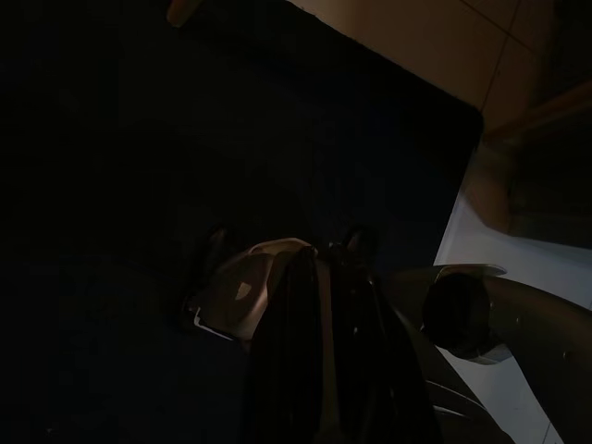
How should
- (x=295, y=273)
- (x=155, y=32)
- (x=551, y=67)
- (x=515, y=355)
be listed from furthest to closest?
(x=551, y=67) > (x=155, y=32) > (x=515, y=355) > (x=295, y=273)

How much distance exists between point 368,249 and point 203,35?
50.8 centimetres

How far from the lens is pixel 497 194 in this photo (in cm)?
87.9

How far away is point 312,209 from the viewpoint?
0.741 meters

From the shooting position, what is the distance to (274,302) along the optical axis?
0.087 m

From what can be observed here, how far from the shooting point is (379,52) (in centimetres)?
75.4

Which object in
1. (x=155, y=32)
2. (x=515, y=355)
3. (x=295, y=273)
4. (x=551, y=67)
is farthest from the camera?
(x=551, y=67)

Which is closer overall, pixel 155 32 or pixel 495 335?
pixel 495 335

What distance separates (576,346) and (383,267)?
19.88 inches

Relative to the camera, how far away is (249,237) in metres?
0.706

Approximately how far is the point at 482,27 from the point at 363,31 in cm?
29.8

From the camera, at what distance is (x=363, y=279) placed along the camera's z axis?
0.281ft

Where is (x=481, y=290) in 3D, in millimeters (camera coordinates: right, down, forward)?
(184, 71, 381)

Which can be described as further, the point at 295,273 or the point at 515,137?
the point at 515,137

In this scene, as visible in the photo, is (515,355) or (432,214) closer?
(515,355)

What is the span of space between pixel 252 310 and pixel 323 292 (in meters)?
0.267

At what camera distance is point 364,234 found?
0.774m

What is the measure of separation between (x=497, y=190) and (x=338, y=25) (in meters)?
0.518

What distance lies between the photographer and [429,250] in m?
0.827

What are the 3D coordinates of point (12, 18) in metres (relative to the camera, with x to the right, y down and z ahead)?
(-0.444, -0.312, 0.578)

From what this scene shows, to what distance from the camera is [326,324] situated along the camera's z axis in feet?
0.252

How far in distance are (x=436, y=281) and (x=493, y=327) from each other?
0.078m

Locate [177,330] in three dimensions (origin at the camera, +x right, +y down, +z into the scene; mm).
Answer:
(-224, 200, 681)
